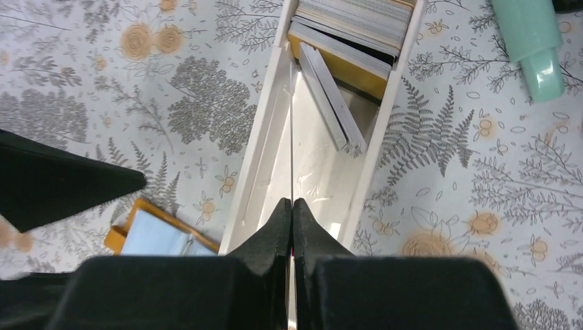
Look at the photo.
<question>Tell me how far into the scene pixel <53, 127> sits, measured from the camera.</question>
<answer>Roughly 35.2 centimeters</answer>
<question>Depth to pixel <263, 49>, please.</question>
<answer>Roughly 29.1 centimeters</answer>
<question>What's the camera's distance to pixel <216, 131>?</question>
<answer>Roughly 30.4 centimeters</answer>
<question>What's the distance between pixel <500, 153> and pixel <53, 127>?</question>
<answer>Roughly 47.5 centimeters</answer>
<question>Depth of pixel <56, 216> from the viewer?</question>
<answer>Roughly 18.3 centimeters</answer>
